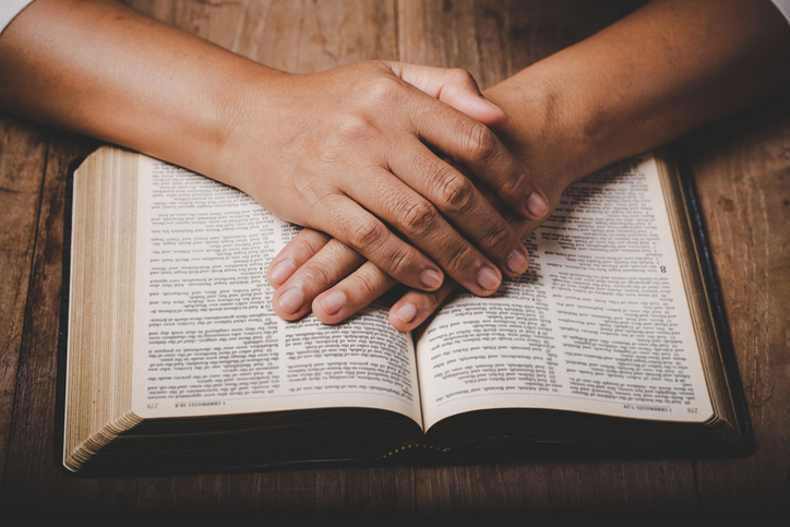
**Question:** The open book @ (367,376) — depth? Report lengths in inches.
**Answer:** 10

